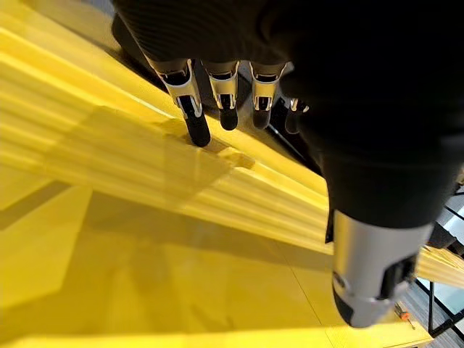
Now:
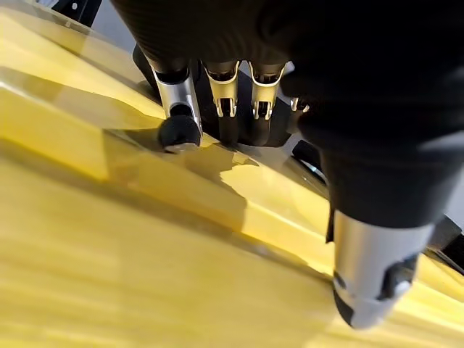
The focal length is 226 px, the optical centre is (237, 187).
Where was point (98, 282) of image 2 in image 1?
[134, 191]
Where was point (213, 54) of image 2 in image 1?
on the gripper
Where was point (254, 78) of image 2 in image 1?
on the gripper
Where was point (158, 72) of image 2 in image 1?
on the gripper
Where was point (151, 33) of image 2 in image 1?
on the gripper
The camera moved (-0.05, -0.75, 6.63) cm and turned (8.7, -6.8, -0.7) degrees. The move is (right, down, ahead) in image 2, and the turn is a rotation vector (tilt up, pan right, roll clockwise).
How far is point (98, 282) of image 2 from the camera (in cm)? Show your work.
In image 1: (134, 191)
Lens distortion: small
Without the rotation = (134, 191) rotated by (-8.7, 6.8, 0.7) degrees = (164, 224)
Disparity in x = 164 - 98 = 66 px
Pixels from centre = 164 - 237 = -73 px
Depth = (focal length * move right - pixels from centre * move ahead) / disparity = (226 * (-0.05) - (-73) * 6.63) / 66 = (-11.3 - (-483.99)) / 66 = 472.69 / 66 = 7.2 cm
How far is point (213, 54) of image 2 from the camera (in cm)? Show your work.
In image 1: it moves with the camera, so can't triangulate
Estimated depth ≈ 8.0 cm
